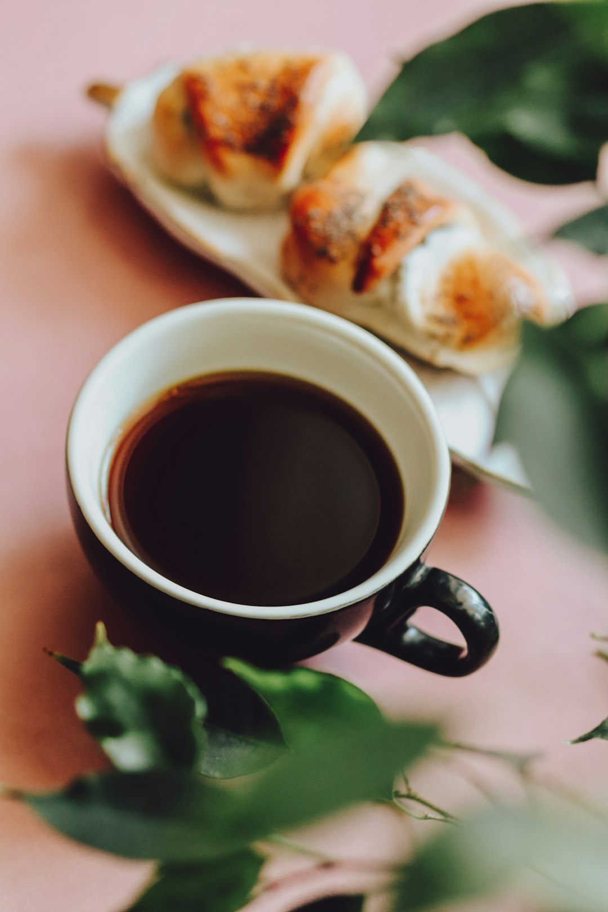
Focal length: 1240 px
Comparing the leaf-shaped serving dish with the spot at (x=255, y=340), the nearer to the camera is the spot at (x=255, y=340).
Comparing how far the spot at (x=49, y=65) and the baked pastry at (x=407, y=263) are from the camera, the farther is the spot at (x=49, y=65).
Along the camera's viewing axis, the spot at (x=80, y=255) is 439 millimetres out.
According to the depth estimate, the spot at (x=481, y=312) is 410 millimetres from the camera.
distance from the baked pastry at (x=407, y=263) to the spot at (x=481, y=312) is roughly 29 millimetres
